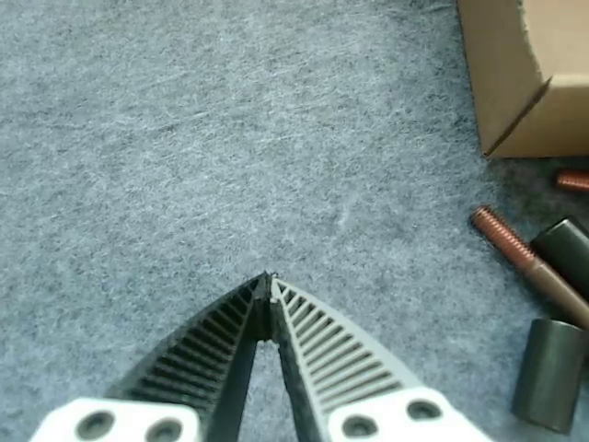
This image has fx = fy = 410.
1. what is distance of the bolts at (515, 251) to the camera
Looking through the camera, the bolts at (515, 251) is about 156 mm away.
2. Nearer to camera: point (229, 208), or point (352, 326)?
Point (229, 208) and point (352, 326) differ in depth, and the closer of them is point (352, 326).
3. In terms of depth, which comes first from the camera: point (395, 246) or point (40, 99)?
Of point (395, 246) and point (40, 99), the camera is closer to point (395, 246).
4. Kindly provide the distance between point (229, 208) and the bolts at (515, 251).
Taking depth into account, point (229, 208) and the bolts at (515, 251) are 114 mm apart.
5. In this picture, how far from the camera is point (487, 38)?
Point (487, 38) lies at roughly 168 mm from the camera.
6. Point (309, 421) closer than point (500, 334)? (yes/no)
Yes.
